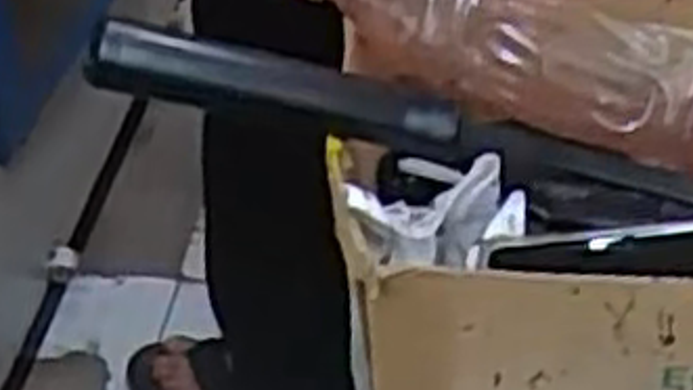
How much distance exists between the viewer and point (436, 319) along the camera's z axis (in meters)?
0.554

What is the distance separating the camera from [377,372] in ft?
1.905

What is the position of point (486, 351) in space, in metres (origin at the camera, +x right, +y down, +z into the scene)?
(0.054, 0.060, 0.558)

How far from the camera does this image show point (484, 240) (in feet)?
1.992

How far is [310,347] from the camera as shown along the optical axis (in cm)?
142.9

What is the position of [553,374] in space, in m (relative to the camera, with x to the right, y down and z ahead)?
(0.081, 0.070, 0.565)

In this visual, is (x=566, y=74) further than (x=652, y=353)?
Yes

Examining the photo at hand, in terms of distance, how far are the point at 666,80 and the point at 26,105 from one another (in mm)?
925

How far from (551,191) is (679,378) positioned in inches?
3.83

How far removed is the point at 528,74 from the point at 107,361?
3.534 feet

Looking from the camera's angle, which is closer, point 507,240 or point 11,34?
point 507,240

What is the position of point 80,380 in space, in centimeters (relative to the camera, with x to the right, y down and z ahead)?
(-29.3, 20.5, 163.6)

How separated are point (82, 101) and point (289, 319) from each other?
0.297 m

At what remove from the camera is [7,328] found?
1.566 meters

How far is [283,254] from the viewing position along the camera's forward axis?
1373 mm

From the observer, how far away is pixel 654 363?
55.6 cm

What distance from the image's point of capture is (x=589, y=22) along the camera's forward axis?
62.9 cm

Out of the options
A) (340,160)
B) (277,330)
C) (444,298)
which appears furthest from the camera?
(277,330)

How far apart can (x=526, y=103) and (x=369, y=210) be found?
0.103 meters

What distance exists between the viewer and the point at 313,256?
1350mm

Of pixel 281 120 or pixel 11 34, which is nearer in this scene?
pixel 281 120

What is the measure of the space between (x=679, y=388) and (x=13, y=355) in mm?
1133

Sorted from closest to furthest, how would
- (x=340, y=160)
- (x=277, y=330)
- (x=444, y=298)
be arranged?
(x=444, y=298)
(x=340, y=160)
(x=277, y=330)
